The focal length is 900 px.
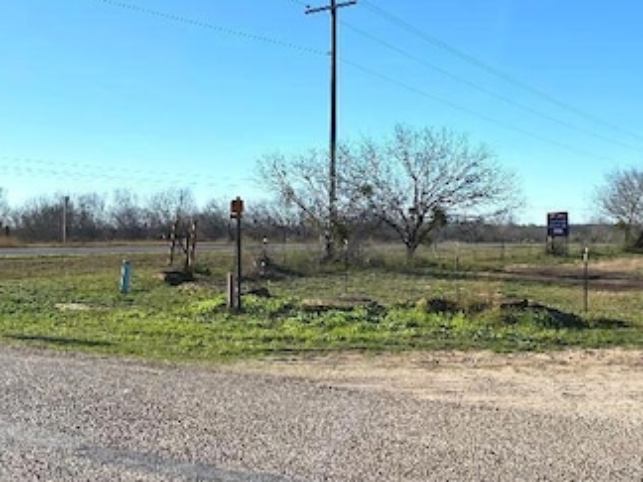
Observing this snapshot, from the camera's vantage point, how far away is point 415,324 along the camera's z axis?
15.9m

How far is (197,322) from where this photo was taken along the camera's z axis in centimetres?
1622

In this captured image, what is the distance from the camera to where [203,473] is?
5599 mm

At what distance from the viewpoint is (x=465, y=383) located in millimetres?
9767

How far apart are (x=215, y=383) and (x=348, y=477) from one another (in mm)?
3712

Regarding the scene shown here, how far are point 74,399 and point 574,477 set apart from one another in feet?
14.3

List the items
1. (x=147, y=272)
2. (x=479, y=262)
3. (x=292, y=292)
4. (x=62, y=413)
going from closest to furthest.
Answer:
1. (x=62, y=413)
2. (x=292, y=292)
3. (x=147, y=272)
4. (x=479, y=262)

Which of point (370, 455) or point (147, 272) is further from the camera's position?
point (147, 272)

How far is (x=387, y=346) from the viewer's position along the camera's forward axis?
13161 mm

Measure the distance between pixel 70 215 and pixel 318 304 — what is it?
2107 inches

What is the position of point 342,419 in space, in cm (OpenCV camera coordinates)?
(17, 143, 733)

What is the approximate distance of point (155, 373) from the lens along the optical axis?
968 centimetres

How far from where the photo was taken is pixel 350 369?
10857 millimetres

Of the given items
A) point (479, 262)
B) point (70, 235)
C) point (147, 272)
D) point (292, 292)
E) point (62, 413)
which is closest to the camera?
point (62, 413)

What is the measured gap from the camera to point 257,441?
21.3ft

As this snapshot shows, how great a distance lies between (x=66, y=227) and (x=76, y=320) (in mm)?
50689

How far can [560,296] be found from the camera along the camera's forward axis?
23069mm

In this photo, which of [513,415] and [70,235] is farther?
[70,235]

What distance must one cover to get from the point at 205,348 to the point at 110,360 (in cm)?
189

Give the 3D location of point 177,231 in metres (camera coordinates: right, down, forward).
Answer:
(-5.11, -0.36, 32.09)

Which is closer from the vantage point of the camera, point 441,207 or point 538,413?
point 538,413

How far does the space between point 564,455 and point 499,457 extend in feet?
1.55

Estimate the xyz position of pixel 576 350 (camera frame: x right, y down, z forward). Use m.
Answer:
(3.66, 1.56, 13.02)
